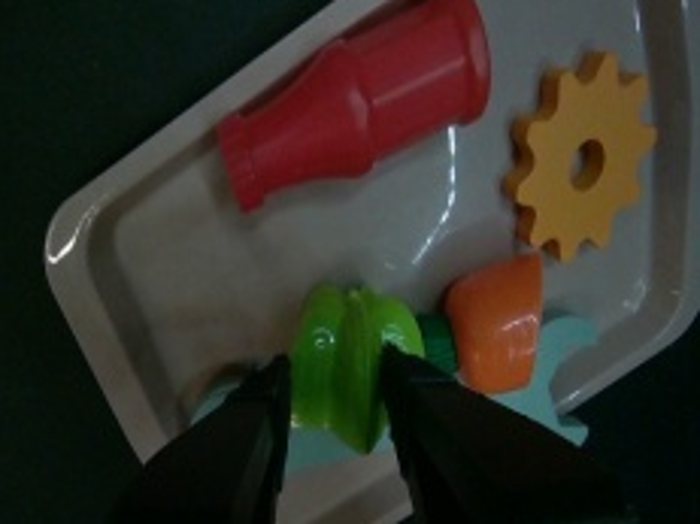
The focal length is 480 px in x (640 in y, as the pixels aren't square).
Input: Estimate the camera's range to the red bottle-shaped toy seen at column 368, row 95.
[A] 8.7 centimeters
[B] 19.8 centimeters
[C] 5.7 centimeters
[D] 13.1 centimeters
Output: D
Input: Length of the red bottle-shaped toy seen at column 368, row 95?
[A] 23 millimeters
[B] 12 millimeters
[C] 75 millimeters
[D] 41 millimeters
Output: C
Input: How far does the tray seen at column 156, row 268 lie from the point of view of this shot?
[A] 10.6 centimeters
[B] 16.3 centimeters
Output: B
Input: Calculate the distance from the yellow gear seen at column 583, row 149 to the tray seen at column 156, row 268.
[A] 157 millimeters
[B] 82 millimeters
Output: A
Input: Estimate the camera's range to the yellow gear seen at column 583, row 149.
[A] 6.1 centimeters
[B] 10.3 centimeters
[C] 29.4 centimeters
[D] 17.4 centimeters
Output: D
